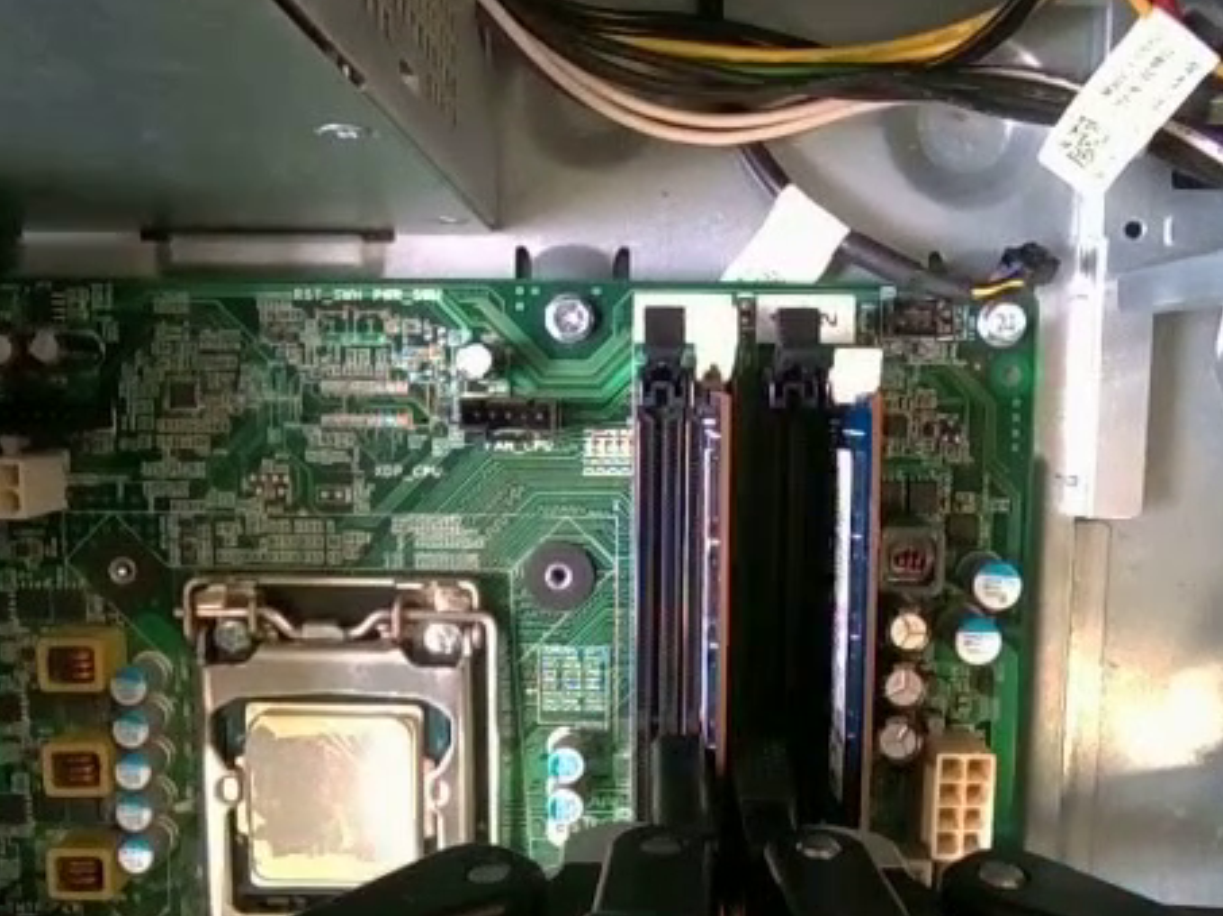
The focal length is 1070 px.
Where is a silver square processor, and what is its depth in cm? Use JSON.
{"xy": [330, 817], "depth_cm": 18.3}
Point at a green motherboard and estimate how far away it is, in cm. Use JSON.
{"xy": [198, 601], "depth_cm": 17.9}
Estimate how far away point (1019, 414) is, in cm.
18.1
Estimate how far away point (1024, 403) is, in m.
0.18
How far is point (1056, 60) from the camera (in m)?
0.18
